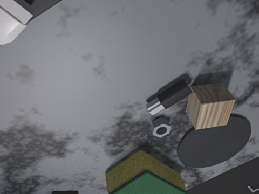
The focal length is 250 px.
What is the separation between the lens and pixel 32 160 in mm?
283

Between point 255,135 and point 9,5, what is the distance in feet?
1.06

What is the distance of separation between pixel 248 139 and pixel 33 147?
0.879 feet

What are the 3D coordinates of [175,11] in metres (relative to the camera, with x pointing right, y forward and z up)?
(0.037, 0.202, 0.069)

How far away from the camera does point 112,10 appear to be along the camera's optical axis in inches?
7.57

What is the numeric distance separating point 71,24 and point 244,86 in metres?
0.19

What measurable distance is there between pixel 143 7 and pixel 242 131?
21.4 centimetres

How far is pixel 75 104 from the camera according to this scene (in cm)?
24.4

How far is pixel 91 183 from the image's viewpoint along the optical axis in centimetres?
33.3

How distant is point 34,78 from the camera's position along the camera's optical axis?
0.715 feet

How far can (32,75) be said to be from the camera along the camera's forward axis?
0.21 metres

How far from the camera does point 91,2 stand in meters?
0.19

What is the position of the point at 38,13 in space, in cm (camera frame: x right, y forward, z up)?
(-6.6, 18.5, 6.1)

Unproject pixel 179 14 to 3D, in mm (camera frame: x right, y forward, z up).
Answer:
(41, 204, 68)

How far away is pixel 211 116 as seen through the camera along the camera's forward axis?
248 millimetres

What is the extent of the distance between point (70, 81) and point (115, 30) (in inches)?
2.42

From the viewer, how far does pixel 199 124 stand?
25.3 cm
